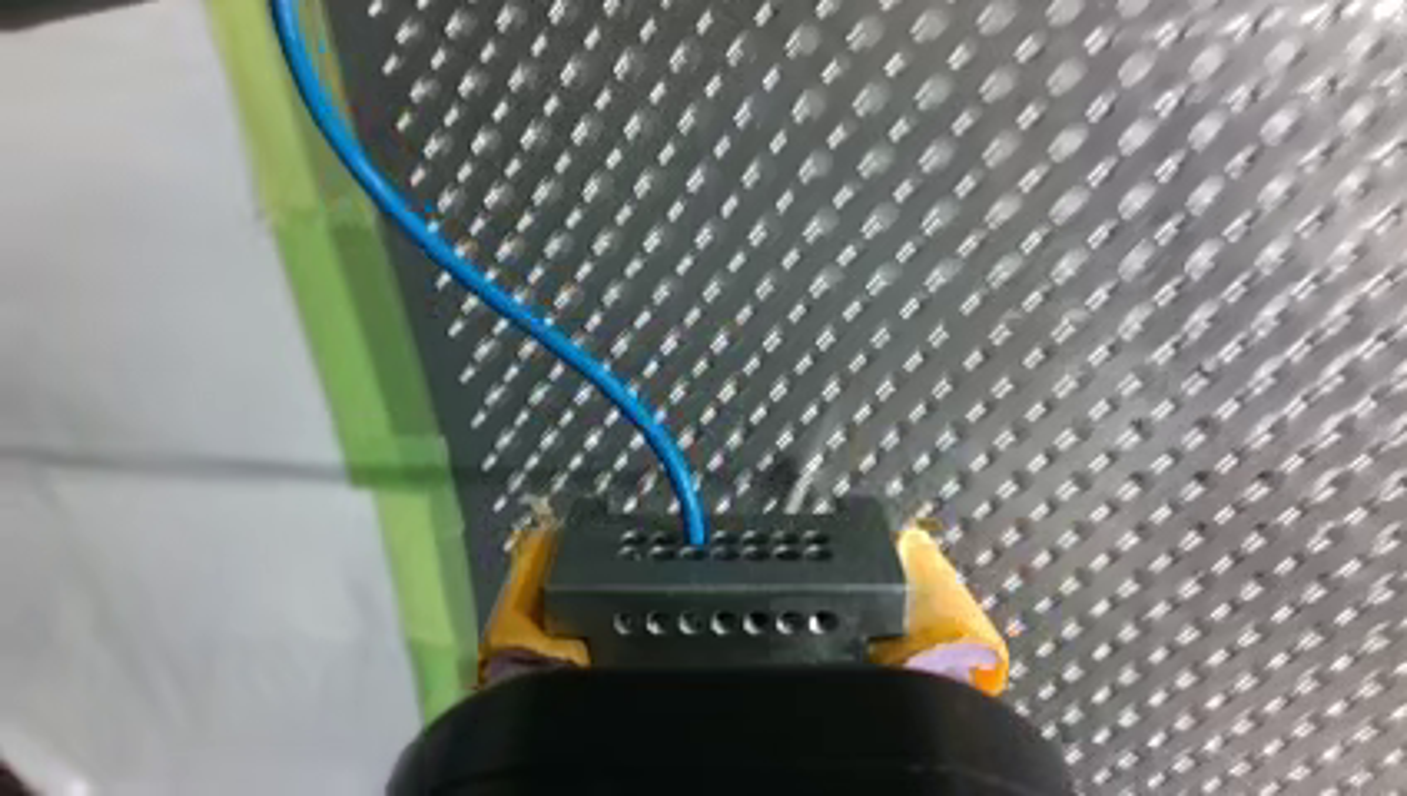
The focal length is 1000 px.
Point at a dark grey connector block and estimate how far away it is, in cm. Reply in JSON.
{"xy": [721, 601], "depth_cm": 11.0}
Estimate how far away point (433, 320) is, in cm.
40.1
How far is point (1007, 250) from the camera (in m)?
0.331
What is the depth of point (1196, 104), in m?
0.299
